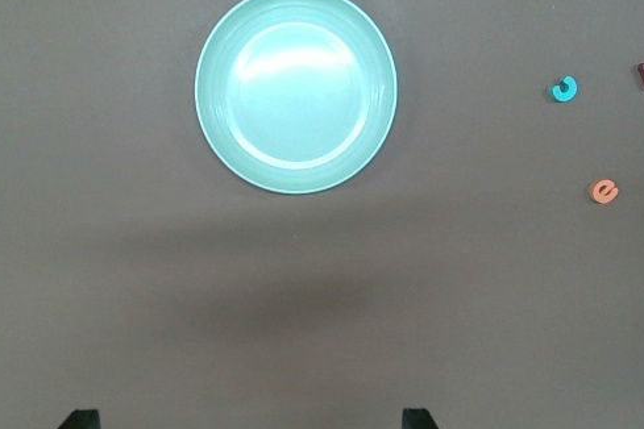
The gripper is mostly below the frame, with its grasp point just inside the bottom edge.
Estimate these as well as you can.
1. Estimate how much forward motion is left before the fingertips draw level with the green plate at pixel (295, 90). Round it.
~0.37 meters
2. Could you tell me the side and height adjustment to line the gripper up with the green plate? Round it.
right by 0.02 meters and up by 0.17 meters
